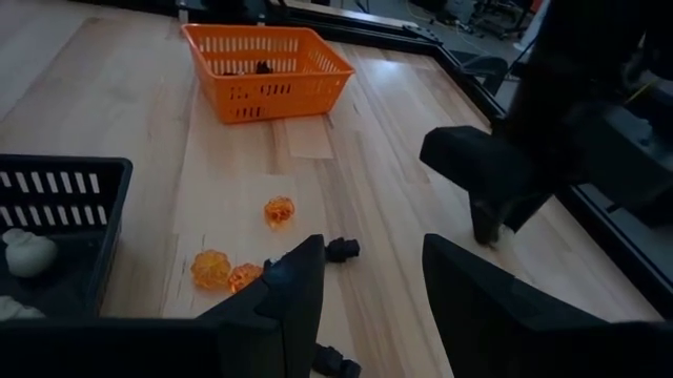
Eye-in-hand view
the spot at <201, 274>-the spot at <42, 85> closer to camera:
spot at <201, 274>
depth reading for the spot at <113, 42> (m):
0.400
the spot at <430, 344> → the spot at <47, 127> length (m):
0.338
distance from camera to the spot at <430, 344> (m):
0.219
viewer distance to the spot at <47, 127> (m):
0.277
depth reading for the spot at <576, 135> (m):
0.217
